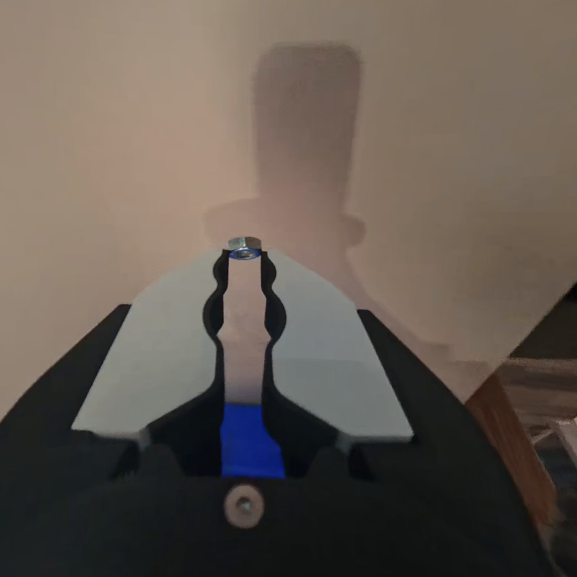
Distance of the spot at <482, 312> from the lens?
roughly 26.5 cm
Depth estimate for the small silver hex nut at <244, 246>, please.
roughly 12.9 cm
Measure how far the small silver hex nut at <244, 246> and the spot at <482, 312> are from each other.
roughly 21.1 cm
